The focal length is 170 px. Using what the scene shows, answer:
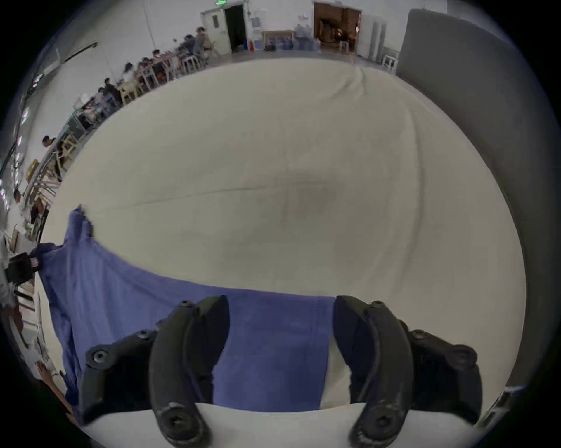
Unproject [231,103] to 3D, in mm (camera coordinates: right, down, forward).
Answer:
(-110, -272, 301)

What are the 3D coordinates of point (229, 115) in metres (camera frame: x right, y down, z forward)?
(-0.108, -0.231, 0.292)

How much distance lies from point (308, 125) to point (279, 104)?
87 millimetres

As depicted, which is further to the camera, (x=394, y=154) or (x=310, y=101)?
(x=310, y=101)

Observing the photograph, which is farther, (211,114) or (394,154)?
(211,114)

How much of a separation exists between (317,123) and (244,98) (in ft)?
0.623

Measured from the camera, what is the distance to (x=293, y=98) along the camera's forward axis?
0.289m

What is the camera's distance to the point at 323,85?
1.082ft

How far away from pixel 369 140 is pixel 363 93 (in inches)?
8.87

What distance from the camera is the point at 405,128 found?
0.800 ft

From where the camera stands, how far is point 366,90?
329 mm

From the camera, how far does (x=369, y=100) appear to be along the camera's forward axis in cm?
29.6

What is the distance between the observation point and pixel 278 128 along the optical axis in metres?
0.275

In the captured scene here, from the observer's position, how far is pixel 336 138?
254 mm

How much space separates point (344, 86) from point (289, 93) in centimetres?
18.0

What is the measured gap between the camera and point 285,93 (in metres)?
0.304

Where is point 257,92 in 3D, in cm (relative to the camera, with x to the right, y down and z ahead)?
(-5.5, -31.7, 31.5)

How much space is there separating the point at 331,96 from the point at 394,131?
0.163m

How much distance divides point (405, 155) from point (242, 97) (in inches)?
14.36

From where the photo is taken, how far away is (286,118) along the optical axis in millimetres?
269
